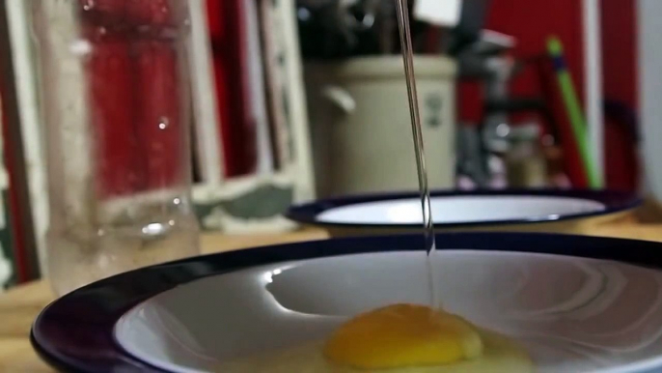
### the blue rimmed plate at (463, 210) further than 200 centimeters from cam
No.

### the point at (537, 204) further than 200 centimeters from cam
No.

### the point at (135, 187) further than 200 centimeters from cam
No.

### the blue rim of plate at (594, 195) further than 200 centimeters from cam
No.

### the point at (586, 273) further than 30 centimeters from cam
Yes.

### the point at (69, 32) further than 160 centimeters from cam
No.

